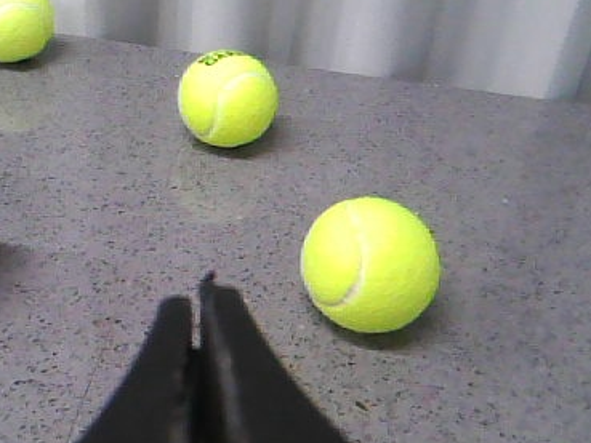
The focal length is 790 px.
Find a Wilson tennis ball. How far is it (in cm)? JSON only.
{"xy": [8, 16], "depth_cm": 59.9}
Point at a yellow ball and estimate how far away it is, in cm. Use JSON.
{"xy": [372, 266], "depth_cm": 36.8}
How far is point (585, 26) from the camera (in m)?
0.63
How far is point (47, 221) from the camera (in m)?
0.46
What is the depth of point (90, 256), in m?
0.44
